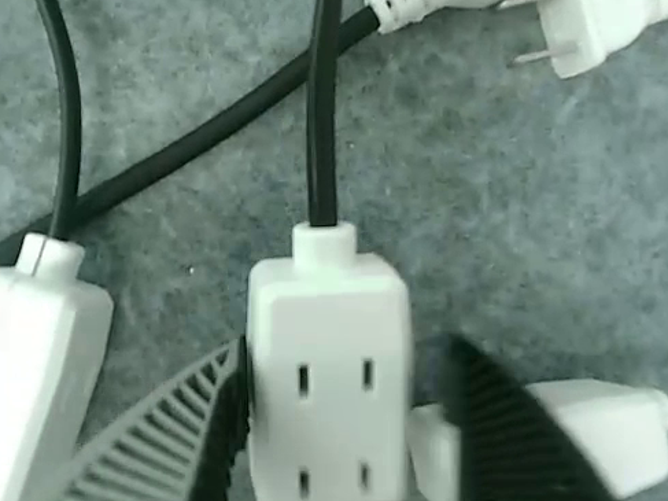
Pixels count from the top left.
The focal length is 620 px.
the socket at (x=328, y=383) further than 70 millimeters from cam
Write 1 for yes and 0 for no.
1
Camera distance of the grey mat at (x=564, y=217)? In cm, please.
15.3 centimeters
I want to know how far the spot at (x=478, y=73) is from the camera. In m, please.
0.146 meters
